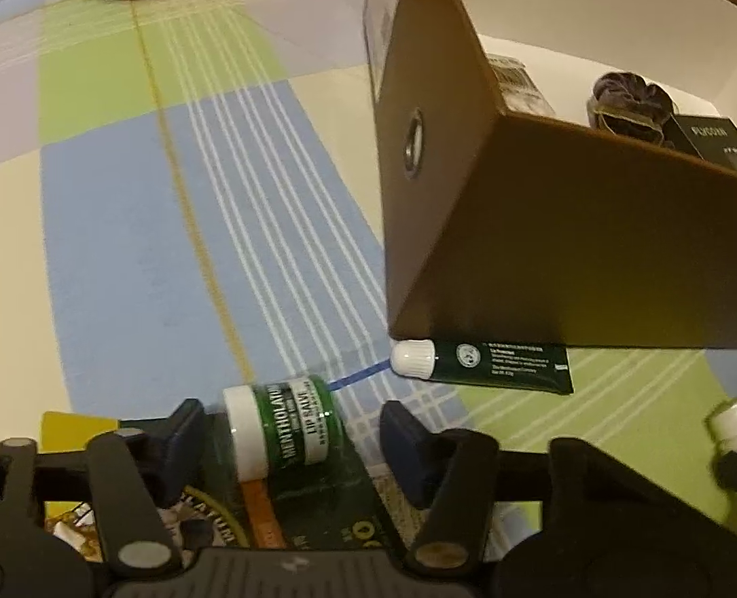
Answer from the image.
Question: Does the spot at pixel 429,366 lie beyond 14 cm of the camera?
Answer: yes

Question: Which has the lower depth value, the spot at pixel 255,205 or the spot at pixel 128,459?
Answer: The spot at pixel 128,459 is nearer the lens.

Question: Which is farther out, the spot at pixel 531,93 or the spot at pixel 113,446?
Answer: Probably the spot at pixel 531,93.

Question: Is the spot at pixel 295,374 more than 9 cm from where the picture was taken?
Answer: yes

Question: Find the distance between the spot at pixel 47,60 and the camera. No need to be exact.
Answer: Close to 25 cm.

Question: Compute the norm of the vector from the spot at pixel 128,459 to the spot at pixel 531,93. No need to be exact.
Answer: My estimate is 27 cm.

Question: What's the straight distance from the spot at pixel 295,374 over to the spot at pixel 47,60? No need to be exact.
Answer: About 26 cm, straight-line.

Question: If I drew a straight line from the spot at pixel 255,205 to the spot at pixel 113,446, how long would it be? No need to be exact.
Answer: Roughly 15 cm.

